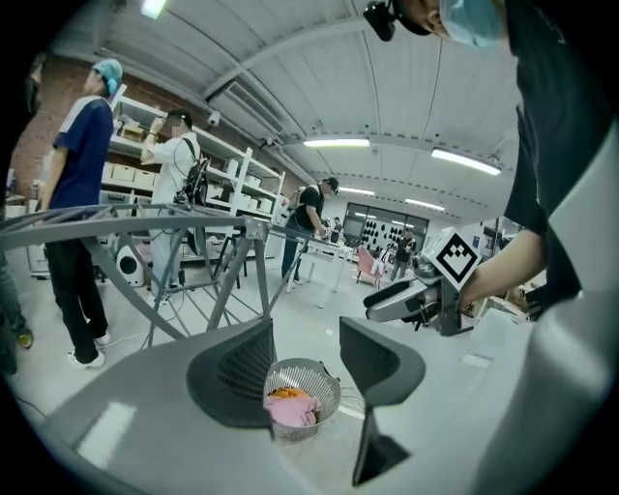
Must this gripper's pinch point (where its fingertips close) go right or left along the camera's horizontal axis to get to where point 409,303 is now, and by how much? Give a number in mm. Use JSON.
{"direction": "right", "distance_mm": 139}

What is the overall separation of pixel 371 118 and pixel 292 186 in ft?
9.547

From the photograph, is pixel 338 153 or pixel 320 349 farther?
pixel 338 153

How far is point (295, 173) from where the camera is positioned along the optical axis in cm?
409.4

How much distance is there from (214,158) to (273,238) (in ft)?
6.524

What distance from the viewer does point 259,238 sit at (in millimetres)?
363

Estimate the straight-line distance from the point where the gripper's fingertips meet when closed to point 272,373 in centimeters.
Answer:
71.6

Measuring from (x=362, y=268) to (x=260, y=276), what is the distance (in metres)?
3.043

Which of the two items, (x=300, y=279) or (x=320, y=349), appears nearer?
(x=320, y=349)

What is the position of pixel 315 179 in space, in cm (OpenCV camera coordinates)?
(22.2, -236.4, 474.4)

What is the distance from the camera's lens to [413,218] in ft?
14.371

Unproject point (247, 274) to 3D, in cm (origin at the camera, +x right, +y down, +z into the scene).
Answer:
(-97.8, 41.4, 217.7)

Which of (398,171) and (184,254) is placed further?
(398,171)

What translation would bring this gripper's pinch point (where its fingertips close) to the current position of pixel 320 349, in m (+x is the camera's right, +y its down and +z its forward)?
(0.084, 0.780, 0.941)

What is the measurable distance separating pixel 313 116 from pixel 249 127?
121.0 cm

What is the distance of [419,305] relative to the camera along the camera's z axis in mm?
177

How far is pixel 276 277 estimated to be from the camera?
2358mm

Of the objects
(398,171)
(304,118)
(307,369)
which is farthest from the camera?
(398,171)

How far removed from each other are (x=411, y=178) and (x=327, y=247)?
336.3cm

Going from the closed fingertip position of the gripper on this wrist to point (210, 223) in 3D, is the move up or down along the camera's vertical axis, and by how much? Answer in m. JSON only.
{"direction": "up", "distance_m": 0.099}

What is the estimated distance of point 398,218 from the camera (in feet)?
14.876

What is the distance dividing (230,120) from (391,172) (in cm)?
377.3

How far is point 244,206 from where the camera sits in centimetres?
230.7

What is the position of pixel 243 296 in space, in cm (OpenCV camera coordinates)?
(-75.5, 55.6, 154.3)

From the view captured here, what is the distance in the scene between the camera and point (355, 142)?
2020 millimetres

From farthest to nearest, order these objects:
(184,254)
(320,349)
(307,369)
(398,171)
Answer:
(398,171), (184,254), (320,349), (307,369)

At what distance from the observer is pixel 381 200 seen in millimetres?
4716
